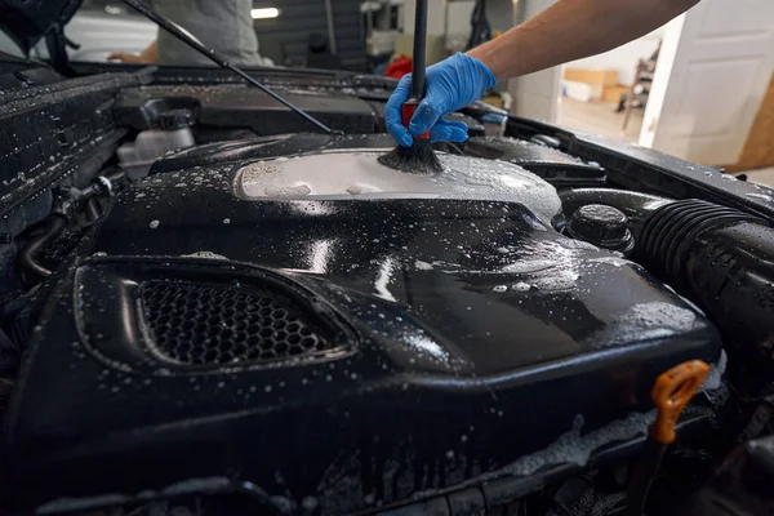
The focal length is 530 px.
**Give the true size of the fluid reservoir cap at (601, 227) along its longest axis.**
Approx. 6.9 centimeters

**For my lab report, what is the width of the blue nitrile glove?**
Approx. 11.6 centimeters

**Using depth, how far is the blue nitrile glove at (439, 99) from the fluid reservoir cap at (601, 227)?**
Approx. 26.7 centimeters

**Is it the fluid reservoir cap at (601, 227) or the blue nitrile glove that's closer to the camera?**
The fluid reservoir cap

